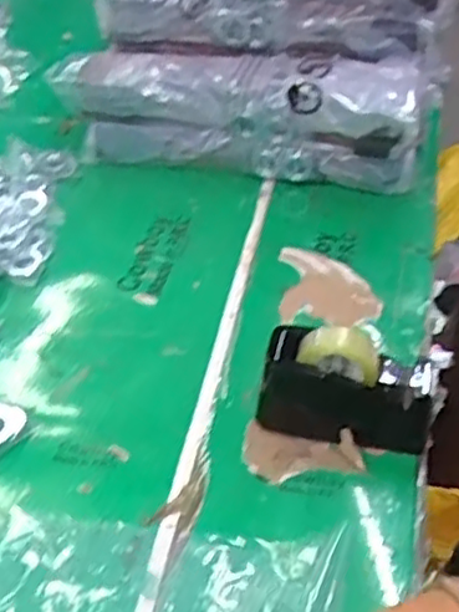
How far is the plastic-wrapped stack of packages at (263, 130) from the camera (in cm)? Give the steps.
Edges: (55, 90), (431, 100)
Real size ≈ 35.7 cm
Size in the image = √((431 − 55)² + (100 − 90)²) = 376 px
Focal length ≈ 780 px
Depth = focal length × real size / size in the image = 780 × 35.7 / 376 = 74.1 cm
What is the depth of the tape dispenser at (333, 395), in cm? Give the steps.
Edges: (263, 374), (432, 407)
Real size ≈ 11.6 cm
Size in the image = √((432 − 263)² + (407 − 374)²) = 172 px
Depth = focal length × real size / size in the image = 780 × 11.6 / 172 = 52.6 cm
